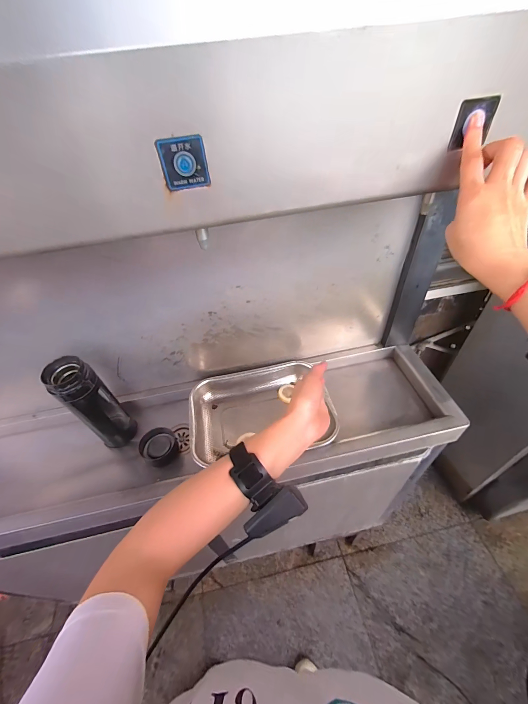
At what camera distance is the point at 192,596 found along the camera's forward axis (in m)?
1.188

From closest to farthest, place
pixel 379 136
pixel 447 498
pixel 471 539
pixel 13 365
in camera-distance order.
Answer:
pixel 379 136 < pixel 13 365 < pixel 471 539 < pixel 447 498

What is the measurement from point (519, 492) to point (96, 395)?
1.460 m

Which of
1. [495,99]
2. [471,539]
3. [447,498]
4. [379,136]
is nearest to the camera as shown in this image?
[495,99]

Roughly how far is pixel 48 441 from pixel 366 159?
0.944 meters

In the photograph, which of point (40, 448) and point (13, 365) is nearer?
point (40, 448)

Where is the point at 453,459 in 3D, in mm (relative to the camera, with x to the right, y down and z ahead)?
(830, 473, 1281)

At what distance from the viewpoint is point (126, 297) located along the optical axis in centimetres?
51.8

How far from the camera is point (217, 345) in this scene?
0.621 meters

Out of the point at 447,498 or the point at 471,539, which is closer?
the point at 471,539

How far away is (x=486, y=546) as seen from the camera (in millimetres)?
1196

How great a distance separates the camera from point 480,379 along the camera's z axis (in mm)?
1098

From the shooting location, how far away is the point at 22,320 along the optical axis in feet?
2.612

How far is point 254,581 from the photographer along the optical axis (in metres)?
1.220

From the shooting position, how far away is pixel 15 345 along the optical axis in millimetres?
784

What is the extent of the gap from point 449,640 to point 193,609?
936 mm

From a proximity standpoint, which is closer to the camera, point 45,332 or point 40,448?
point 40,448

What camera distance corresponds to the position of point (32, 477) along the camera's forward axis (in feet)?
2.196

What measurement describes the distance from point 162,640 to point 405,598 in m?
0.939

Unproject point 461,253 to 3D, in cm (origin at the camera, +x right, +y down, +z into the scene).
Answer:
(20.3, -10.2, 30.1)

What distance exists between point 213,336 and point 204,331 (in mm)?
23

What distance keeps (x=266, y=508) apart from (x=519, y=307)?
1.052 feet

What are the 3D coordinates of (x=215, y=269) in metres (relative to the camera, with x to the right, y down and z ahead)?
(-0.084, -0.145, 0.512)
